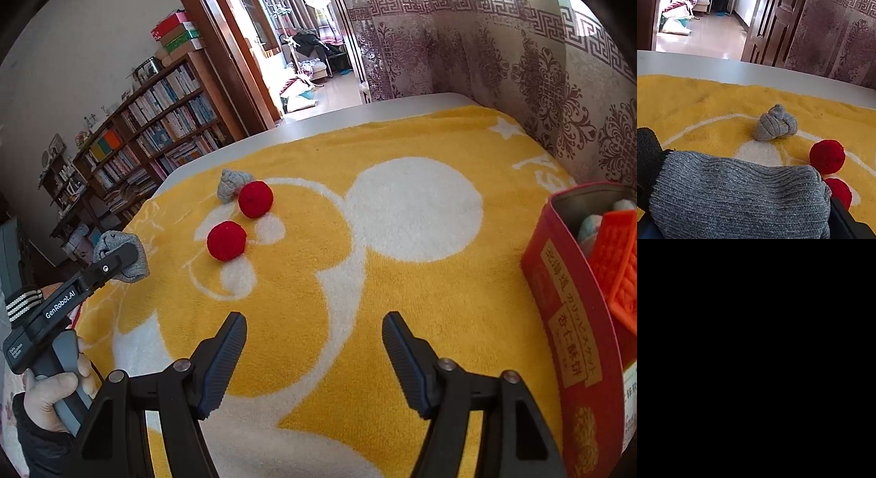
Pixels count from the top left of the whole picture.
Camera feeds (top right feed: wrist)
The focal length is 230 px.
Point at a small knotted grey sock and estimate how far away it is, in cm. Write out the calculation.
Location: (774, 122)
Endpoints: (755, 126), (795, 118)
Apparent size = sqrt((795 - 755)^2 + (126 - 118)^2) = 41 px
Physical size ≈ 4.9 cm
Depth = focal length * physical size / apparent size = 230 * 4.9 / 41 = 27.5 cm
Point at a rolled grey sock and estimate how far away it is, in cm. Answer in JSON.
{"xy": [740, 204], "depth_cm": 8.7}
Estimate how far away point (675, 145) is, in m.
0.237
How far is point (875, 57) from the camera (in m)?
0.571
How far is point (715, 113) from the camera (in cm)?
30.4
